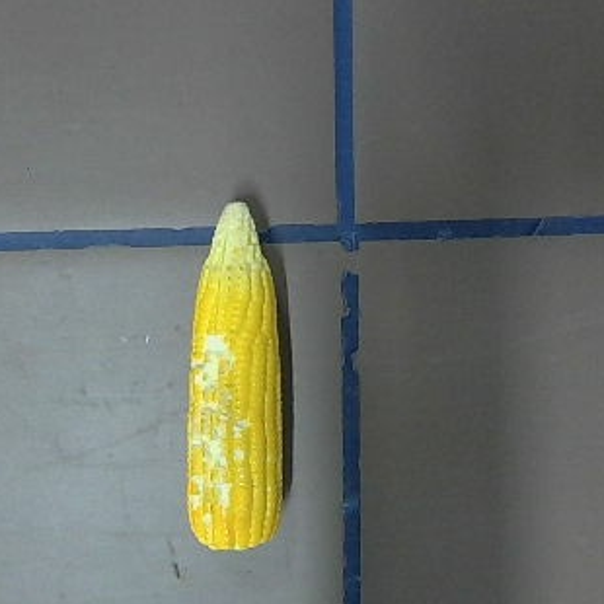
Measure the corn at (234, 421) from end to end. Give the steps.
Physical size ≈ 18.1 cm
Endpoints: (234, 203), (234, 548)
Size in the image = 548 - 203 = 345 px
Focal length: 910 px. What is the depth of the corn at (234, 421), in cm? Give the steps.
Distance from the camera = focal length * physical size / size in the image = 910 * 18.1 / 345 = 47.7 cm
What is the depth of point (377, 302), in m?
0.505
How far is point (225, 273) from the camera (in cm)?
46.8
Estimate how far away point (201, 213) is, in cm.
49.6
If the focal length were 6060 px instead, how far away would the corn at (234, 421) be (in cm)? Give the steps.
Distance from the camera = focal length * physical size / size in the image = 6060 * 18.1 / 345 = 317.9 cm
